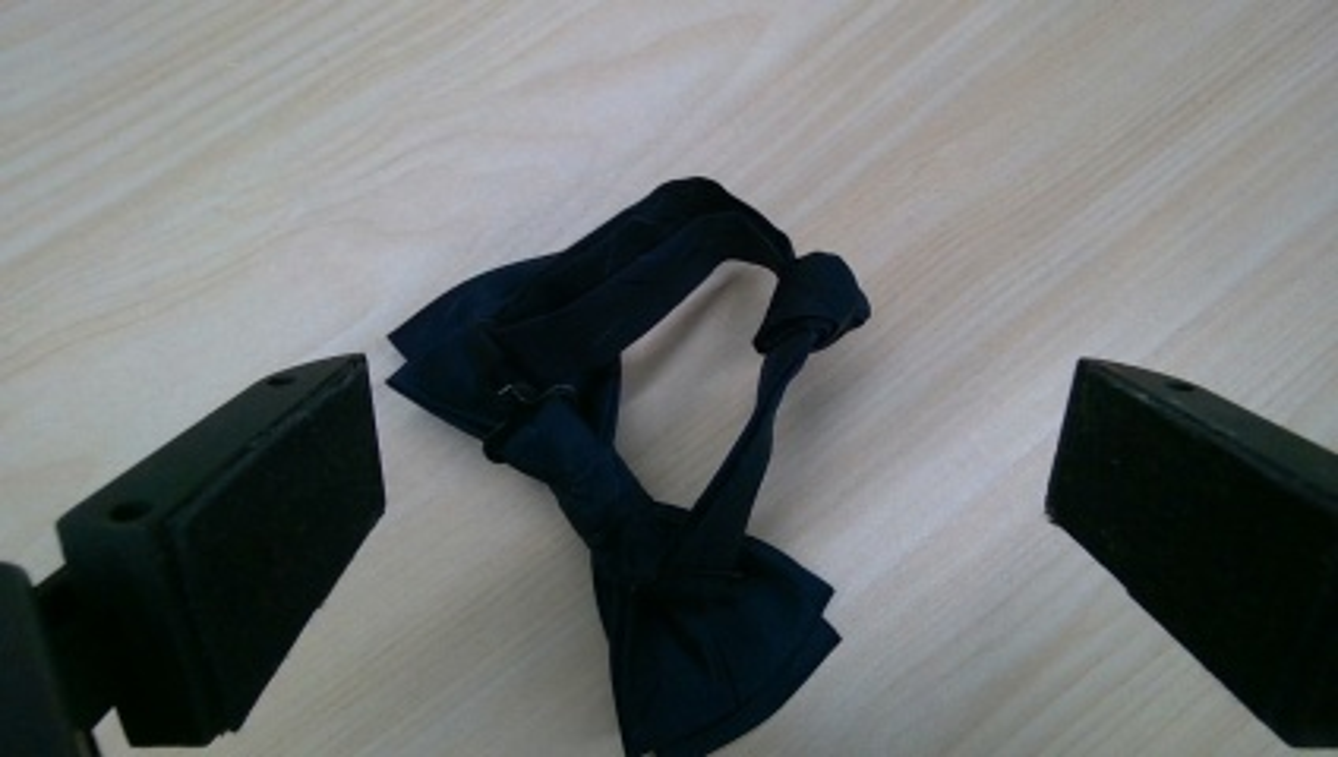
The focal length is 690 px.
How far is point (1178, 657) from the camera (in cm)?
15.9
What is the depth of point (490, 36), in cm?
18.0
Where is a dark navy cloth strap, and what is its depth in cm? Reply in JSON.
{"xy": [721, 638], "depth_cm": 14.6}
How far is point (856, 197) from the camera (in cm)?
17.6
